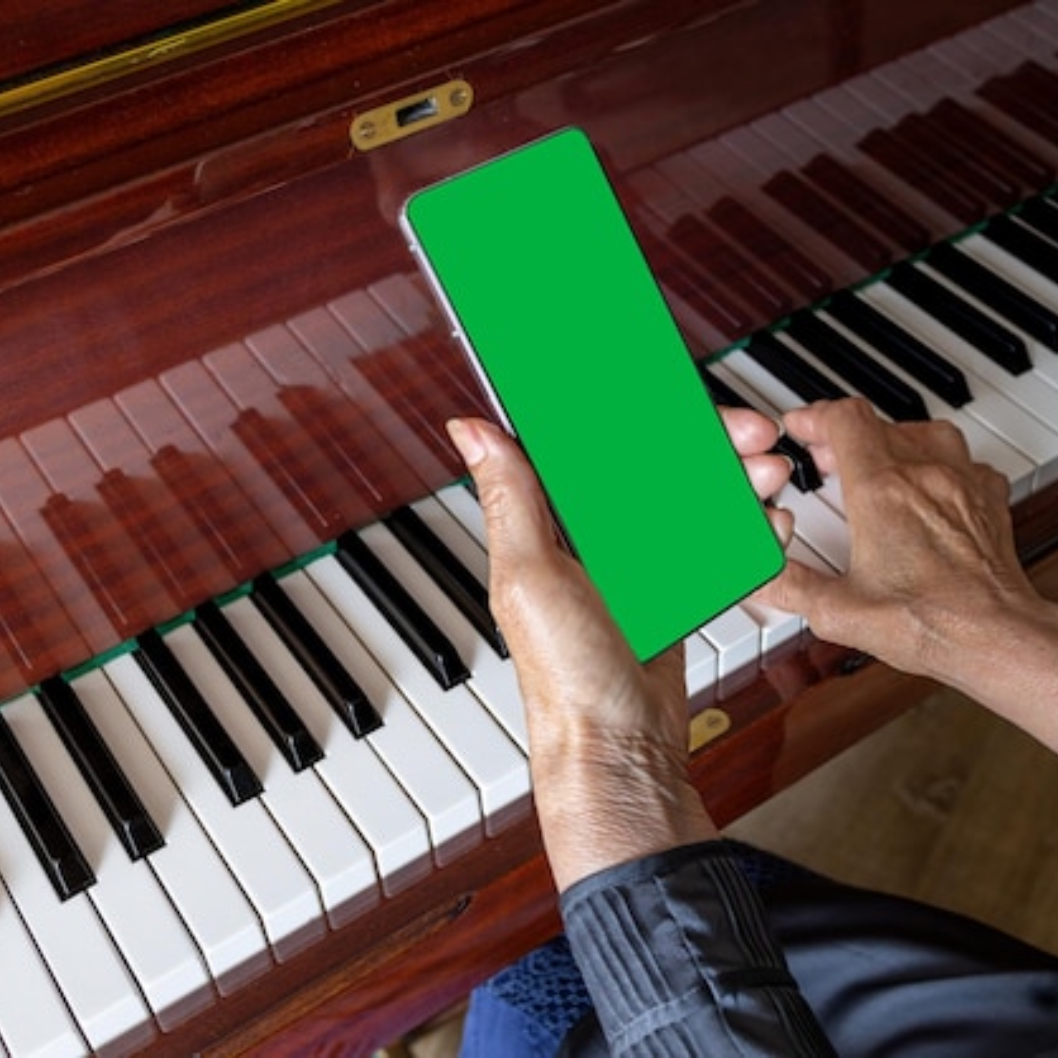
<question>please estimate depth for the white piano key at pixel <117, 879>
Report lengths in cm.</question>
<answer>90.0</answer>
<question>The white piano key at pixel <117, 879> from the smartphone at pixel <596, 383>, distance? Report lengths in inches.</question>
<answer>10.6</answer>
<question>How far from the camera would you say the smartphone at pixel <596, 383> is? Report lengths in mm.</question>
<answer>845</answer>
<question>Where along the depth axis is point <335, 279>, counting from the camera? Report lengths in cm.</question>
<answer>93.6</answer>
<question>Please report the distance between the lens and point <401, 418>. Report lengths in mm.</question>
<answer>1000</answer>
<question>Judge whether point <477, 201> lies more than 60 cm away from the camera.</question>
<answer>Yes</answer>
